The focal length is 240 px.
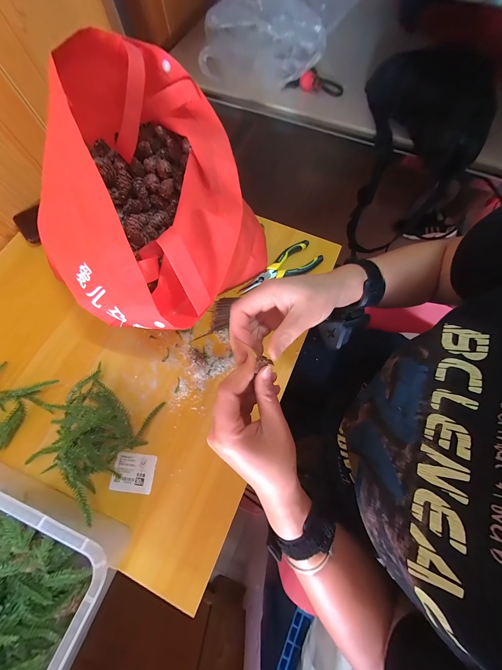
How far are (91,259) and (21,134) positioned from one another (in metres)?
0.40

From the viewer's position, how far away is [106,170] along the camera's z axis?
354 millimetres

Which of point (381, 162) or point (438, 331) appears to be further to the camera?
point (381, 162)

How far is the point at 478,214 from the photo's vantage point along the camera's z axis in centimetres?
95.4

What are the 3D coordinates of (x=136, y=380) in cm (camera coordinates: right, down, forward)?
(-18.3, 7.2, 37.6)

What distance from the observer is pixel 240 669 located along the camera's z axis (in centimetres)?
47.6

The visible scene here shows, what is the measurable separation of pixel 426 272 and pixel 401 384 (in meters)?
0.18

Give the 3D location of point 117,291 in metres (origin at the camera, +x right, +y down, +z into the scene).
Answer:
(-0.146, -0.047, 0.258)

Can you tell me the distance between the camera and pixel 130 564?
0.979 feet

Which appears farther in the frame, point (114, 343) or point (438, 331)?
point (114, 343)

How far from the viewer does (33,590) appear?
23.6 cm

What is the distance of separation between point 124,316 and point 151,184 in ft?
0.80

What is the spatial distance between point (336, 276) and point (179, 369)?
270 millimetres

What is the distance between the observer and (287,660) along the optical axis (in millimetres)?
422

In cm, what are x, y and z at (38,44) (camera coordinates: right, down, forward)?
(-35.9, -48.9, 39.7)

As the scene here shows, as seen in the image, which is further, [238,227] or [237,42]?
[237,42]

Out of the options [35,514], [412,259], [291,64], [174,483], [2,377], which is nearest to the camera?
[35,514]

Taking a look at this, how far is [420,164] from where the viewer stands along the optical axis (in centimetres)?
46.7

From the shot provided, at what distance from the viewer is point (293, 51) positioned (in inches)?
18.12

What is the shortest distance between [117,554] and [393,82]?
3.326 feet

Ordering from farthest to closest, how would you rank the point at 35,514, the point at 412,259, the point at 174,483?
the point at 174,483 → the point at 412,259 → the point at 35,514

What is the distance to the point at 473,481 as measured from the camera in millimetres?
160

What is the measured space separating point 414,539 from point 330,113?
69.6 cm
